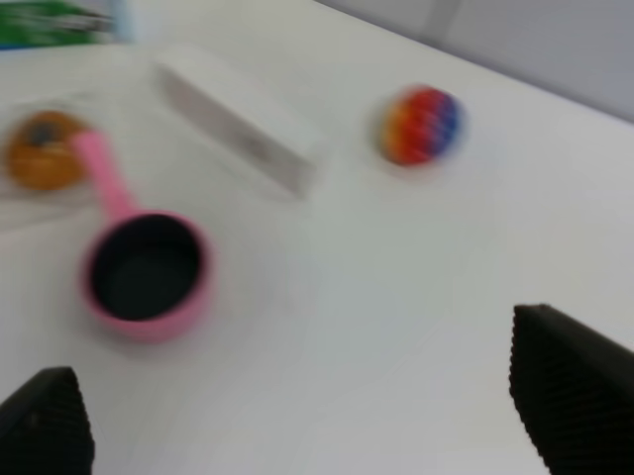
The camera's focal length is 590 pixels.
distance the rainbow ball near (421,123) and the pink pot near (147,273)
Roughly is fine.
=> The distance is about 24 cm.
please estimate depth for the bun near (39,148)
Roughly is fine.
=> Roughly 44 cm from the viewpoint.
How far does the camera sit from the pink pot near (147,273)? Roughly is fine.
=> Close to 43 cm.
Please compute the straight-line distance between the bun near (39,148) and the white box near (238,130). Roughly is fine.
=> That's roughly 14 cm.
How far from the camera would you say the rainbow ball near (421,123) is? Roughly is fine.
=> The camera is 47 cm from the rainbow ball near (421,123).
